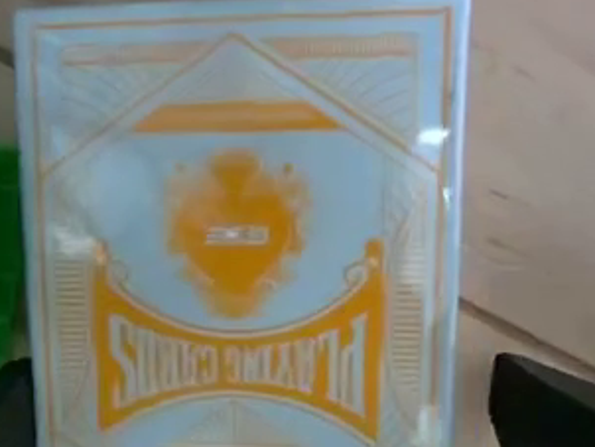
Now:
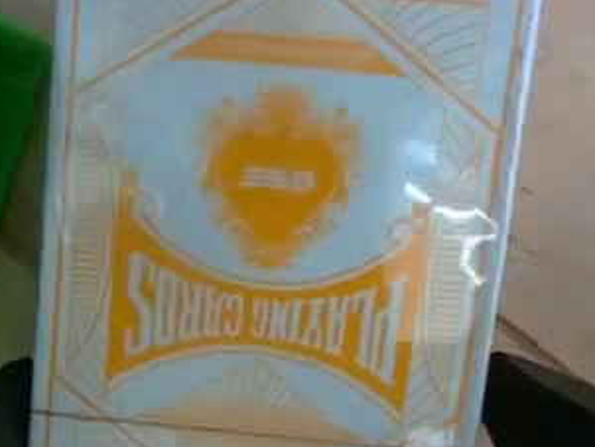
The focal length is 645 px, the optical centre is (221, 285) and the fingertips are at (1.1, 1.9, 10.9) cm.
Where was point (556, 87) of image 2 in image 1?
[508, 89]
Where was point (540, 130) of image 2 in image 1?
[501, 133]
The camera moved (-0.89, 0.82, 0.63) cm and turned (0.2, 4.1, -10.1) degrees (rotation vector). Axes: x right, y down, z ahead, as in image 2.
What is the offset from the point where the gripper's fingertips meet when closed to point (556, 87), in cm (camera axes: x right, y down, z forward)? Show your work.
In image 1: (508, 89)
Lens distortion: small
Without the rotation = (508, 89) rotated by (-0.2, -4.1, 10.1) degrees = (483, 145)
Disparity in x = 483 - 556 = -73 px
Pixels from centre = 483 - 221 = 262 px
Depth = (focal length × move right - pixels from centre × move ahead) / disparity = (645 × (-0.89) - 262 × 0.63) / (-73) = (-574.05 - 165.06) / (-73) = -739.11 / (-73) = 10.1 cm
Right of the camera = (x - centre x) × depth / focal length = (556 - 221) × 10.1 / 645 = 5.2 cm
Down from the camera = (y - centre y) × depth / focal length = (87 - 285) × 10.1 / 645 = -3.1 cm
From the fingertips = (right, down, depth) - fingertips = (5.2, -3.1, 10.1) - (1.1, 1.9, 10.9) = (4.1, -5.0, -0.8) cm
Is that point where the fingertips would close? no
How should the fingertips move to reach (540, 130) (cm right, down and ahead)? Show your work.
In image 1: (501, 133)
Lens distortion: small
Without the rotation = (501, 133) rotated by (-0.2, -4.1, 10.1) degrees = (469, 186)
Disparity in x = 469 - 540 = -71 px
Pixels from centre = 469 - 221 = 248 px
Depth = (focal length × move right - pixels from centre × move ahead) / disparity = (645 × (-0.89) - 248 × 0.63) / (-71) = (-574.05 - 156.24) / (-71) = -730.29 / (-71) = 10.3 cm
Right of the camera = (x - centre x) × depth / focal length = (540 - 221) × 10.3 / 645 = 5.1 cm
Down from the camera = (y - centre y) × depth / focal length = (130 - 285) × 10.3 / 645 = -2.5 cm
From the fingertips = (right, down, depth) - fingertips = (5.1, -2.5, 10.3) - (1.1, 1.9, 10.9) = (4.0, -4.4, -0.6) cm
Is that point where the fingertips would close? no
